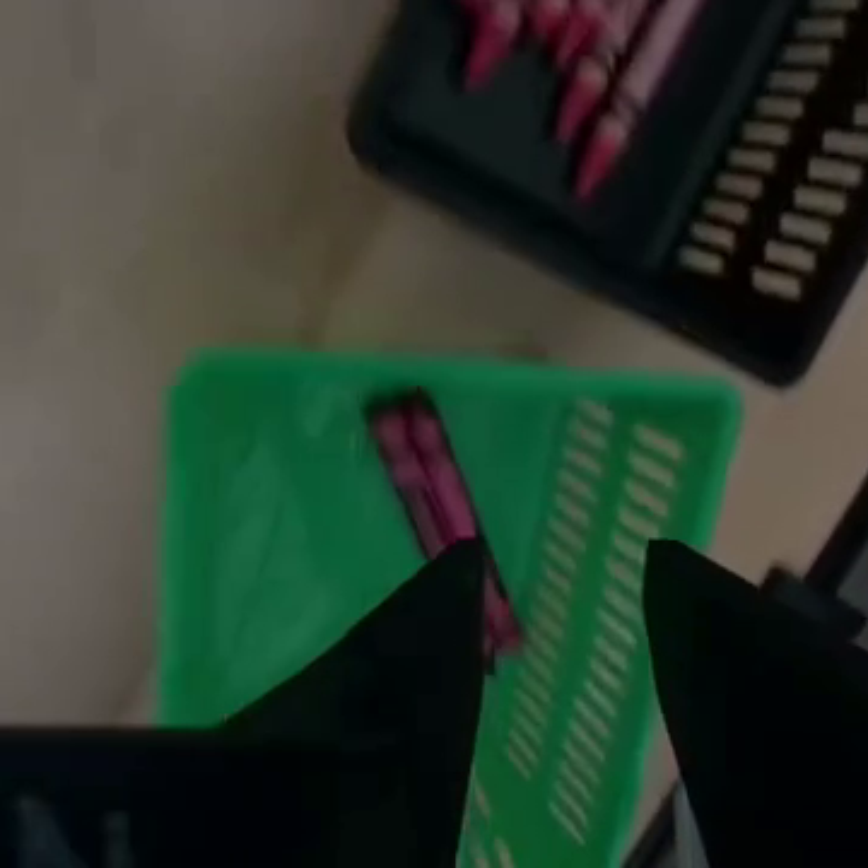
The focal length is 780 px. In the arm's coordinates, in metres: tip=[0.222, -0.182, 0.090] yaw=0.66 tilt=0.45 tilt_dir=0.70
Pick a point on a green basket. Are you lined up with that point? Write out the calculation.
Green basket: at (290, 483)
Where the gripper would land: (374, 408)
Error right in the picture ≈ -0.021 m
Error up in the picture ≈ -0.018 m
Picture right, in the arm's axes = (cos(yaw), sin(yaw)) = (cos(0.66), sin(0.66)) = (0.790, 0.613)
Picture up, in the arm's axes = (-sin(yaw), cos(yaw)) = (-0.613, 0.790)
Move = error right × picture right + error up × picture up = -0.021 × (0.790, 0.613) + (-0.018) × (-0.613, 0.790) = (-0.006, -0.027) m
New position = tip + move = (0.222, -0.182) + (-0.006, -0.027) = (0.216, -0.209) m
Distance to move = √((-0.006)² + (-0.027)²) = 0.028 m
Lined up (within 0.02 m)? 0.028 ≥ 0.02, so no
